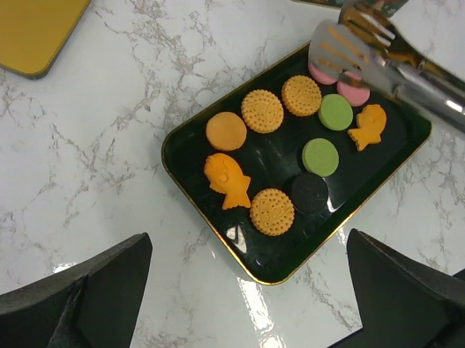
A curtain drawn sideways across the camera's view hides the black round cookie at x=310, y=189 sooner than the orange fish cookie at x=223, y=172. Was it drawn from the right or left? Answer: right
In the camera image, which way should you not move to go from the orange fish cookie at x=223, y=172 toward the black round cookie at x=310, y=189, right or left? Answer: left
